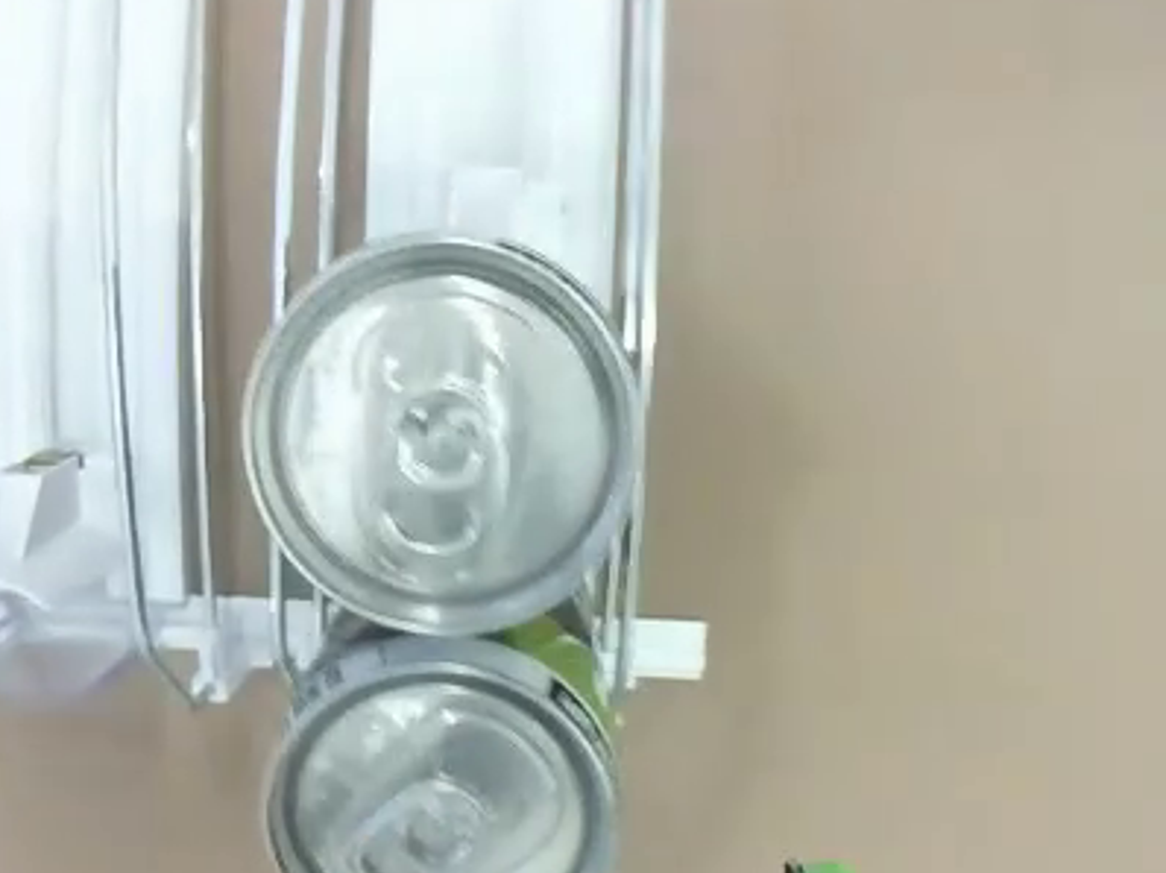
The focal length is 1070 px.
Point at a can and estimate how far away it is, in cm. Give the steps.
Location: (443, 405)
Opposite edges: (244, 436), (640, 436)
Size in pixels = 640 - 244 = 396 px
Real size: about 5.5 cm
Depth = focal length * real size / size in pixels = 1070 * 5.5 / 396 = 14.9 cm
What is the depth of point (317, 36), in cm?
26.0
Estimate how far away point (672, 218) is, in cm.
27.1
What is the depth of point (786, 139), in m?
0.262
